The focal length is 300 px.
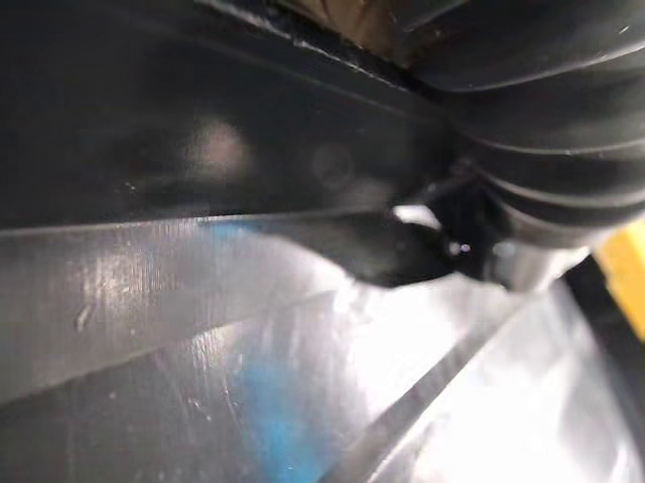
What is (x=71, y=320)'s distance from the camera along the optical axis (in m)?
0.07

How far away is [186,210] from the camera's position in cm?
8.1

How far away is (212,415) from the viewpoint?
7.8 centimetres

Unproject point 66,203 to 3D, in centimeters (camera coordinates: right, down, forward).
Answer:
(-5.6, -1.0, 6.5)

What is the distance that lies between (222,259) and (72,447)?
51 millimetres

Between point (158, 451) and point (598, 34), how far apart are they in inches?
4.34

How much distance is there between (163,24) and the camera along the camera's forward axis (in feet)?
0.13

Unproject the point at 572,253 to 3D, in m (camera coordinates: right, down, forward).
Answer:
(0.071, 0.000, 0.091)

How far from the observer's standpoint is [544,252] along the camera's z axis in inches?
3.73

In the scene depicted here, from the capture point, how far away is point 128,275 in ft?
0.25

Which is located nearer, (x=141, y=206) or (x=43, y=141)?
(x=43, y=141)

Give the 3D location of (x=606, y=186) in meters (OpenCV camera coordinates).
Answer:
(0.053, -0.013, 0.060)

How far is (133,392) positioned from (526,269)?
12.0 centimetres

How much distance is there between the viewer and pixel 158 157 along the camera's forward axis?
0.202 ft

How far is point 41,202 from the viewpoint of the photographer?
0.203 feet

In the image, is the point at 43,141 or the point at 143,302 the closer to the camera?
the point at 43,141

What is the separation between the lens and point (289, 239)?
10.2 cm

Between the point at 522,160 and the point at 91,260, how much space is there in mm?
102

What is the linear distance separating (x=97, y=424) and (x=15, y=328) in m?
0.03
